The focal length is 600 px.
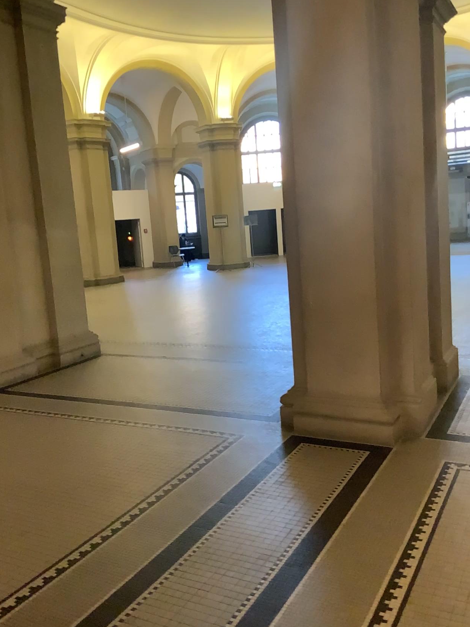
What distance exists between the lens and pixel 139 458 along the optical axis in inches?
162

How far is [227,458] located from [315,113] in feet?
7.82

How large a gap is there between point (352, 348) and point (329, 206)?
39.0 inches

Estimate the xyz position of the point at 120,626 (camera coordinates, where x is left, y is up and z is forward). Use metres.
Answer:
(0.45, -1.24, 2.41)

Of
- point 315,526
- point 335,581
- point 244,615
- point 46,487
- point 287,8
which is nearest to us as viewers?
point 244,615

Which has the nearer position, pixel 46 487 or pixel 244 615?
pixel 244 615

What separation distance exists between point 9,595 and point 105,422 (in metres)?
2.31

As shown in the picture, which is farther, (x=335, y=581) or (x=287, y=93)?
(x=287, y=93)

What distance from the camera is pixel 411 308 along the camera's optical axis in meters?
4.20

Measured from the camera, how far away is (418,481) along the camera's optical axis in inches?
137

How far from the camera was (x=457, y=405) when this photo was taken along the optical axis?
4.71 m

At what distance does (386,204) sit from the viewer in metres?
4.04

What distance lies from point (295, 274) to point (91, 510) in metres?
2.06

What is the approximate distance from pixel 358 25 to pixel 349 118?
23.2 inches

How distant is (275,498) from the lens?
3.40 meters

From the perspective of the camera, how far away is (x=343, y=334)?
4.22m

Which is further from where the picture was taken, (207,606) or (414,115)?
(414,115)

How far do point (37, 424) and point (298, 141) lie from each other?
305 cm

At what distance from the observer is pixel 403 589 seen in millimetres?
2522

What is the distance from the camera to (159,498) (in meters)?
3.50

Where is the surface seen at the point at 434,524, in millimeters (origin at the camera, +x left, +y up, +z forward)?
(-978, -1031, 3010)

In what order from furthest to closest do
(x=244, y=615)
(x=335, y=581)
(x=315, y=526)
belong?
(x=315, y=526), (x=335, y=581), (x=244, y=615)

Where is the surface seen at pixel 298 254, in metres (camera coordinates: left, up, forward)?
(-0.45, 0.42, 4.27)
